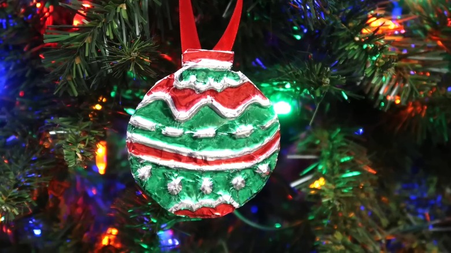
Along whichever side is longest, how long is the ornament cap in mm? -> 27 millimeters
